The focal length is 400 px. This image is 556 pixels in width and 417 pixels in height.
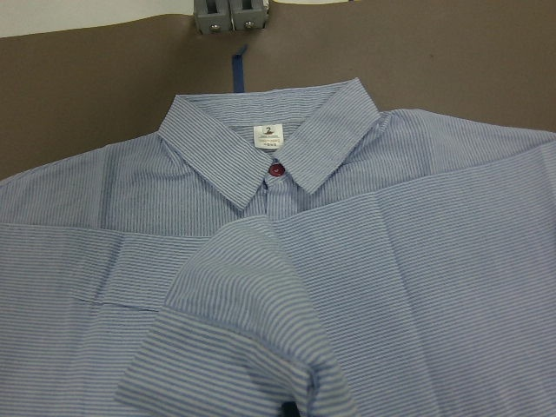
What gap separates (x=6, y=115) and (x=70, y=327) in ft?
0.692

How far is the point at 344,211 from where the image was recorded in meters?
0.326

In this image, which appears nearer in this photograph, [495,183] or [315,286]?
[315,286]

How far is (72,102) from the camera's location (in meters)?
0.375

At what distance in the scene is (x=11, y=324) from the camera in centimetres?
30.1

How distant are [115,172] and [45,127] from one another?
86 mm

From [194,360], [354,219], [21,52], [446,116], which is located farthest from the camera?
[21,52]

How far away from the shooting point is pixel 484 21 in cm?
39.8

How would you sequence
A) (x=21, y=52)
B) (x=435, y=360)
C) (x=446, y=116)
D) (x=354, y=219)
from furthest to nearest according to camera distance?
(x=21, y=52) > (x=446, y=116) > (x=354, y=219) > (x=435, y=360)

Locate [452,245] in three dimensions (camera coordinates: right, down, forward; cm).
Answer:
(13.5, 2.7, 31.5)

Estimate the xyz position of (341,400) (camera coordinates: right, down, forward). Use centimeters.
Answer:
(2.3, 7.0, 14.9)

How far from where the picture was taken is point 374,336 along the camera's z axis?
0.292m

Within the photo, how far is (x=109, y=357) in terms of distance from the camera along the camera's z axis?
0.290 m

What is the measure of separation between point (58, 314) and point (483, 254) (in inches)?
12.87

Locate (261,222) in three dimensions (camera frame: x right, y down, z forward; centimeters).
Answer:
(-0.9, 0.6, 22.0)

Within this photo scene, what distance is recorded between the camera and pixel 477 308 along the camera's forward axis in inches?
11.70

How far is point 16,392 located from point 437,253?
32.4 centimetres

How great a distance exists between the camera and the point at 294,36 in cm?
39.5

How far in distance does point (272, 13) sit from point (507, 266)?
31.6 centimetres

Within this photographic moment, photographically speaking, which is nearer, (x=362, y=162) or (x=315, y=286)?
(x=315, y=286)

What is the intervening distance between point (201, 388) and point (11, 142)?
0.318m

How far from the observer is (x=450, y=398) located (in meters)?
0.277

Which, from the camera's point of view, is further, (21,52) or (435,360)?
(21,52)
